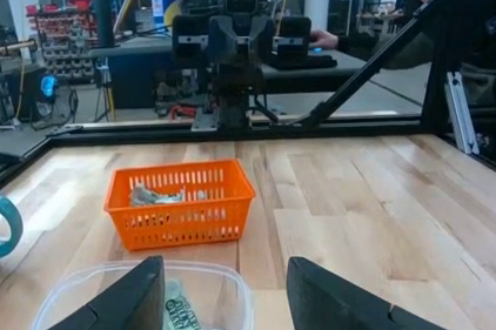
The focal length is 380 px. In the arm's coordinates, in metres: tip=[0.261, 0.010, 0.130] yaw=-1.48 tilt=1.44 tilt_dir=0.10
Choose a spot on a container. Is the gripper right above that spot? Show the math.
Container: at (216, 290)
Going straight down, the gripper lands: below the image
Offset right in the image ≈ 0.001 m
Offset up in the image ≈ 0.163 m
Image right, in the arm's axes = (cos(yaw), sin(yaw)) = (cos(-1.48), sin(-1.48)) = (0.091, -0.996)
Image up, in the arm's axes = (-sin(yaw), cos(yaw)) = (0.996, 0.091)
Move = offset right × image right + offset up × image up = 0.001 × (0.091, -0.996) + 0.163 × (0.996, 0.091) = (0.162, 0.014) m
Target = tip + move = (0.261, 0.010) + (0.162, 0.014) = (0.423, 0.024) m
Distance to move = √(0.162² + 0.014²) = 0.163 m
Lined up (within 0.02 m)? 0.163 ≥ 0.02, so no
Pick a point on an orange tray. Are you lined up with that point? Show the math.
Orange tray: at (195, 221)
Going straight down, the gripper lands: below the image
Offset right in the image ≈ -0.016 m
Offset up in the image ≈ 0.254 m
Image right, in the arm's axes = (cos(yaw), sin(yaw)) = (cos(-1.48), sin(-1.48)) = (0.091, -0.996)
Image up, in the arm's axes = (-sin(yaw), cos(yaw)) = (0.996, 0.091)
Move = offset right × image right + offset up × image up = -0.016 × (0.091, -0.996) + 0.254 × (0.996, 0.091) = (0.252, 0.039) m
Target = tip + move = (0.261, 0.010) + (0.252, 0.039) = (0.513, 0.049) m
Distance to move = √(0.252² + 0.039²) = 0.255 m
Lined up (within 0.02 m)? 0.255 ≥ 0.02, so no
